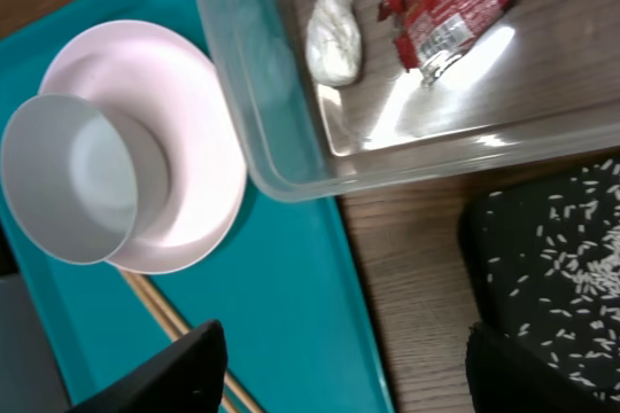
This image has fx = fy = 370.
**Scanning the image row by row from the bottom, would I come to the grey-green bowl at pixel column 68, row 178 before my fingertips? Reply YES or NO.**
NO

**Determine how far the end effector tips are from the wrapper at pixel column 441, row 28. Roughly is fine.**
20 centimeters

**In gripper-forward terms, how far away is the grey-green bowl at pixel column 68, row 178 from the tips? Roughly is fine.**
21 centimeters

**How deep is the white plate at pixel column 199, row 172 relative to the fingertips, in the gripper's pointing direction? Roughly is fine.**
20 centimeters

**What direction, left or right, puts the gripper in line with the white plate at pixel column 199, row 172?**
left

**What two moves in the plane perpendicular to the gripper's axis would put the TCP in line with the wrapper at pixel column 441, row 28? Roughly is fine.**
6 centimeters to the right and 8 centimeters up

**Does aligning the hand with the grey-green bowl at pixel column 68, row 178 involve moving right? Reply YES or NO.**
NO

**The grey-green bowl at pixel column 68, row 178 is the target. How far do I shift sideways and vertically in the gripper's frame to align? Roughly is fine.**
23 centimeters to the left and 4 centimeters down

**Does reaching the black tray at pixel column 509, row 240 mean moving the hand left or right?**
right

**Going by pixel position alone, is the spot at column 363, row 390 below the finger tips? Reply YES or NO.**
YES

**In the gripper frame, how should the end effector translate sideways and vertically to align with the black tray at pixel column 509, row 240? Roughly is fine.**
11 centimeters to the right and 5 centimeters down

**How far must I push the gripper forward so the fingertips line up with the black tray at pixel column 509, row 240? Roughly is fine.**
14 centimeters

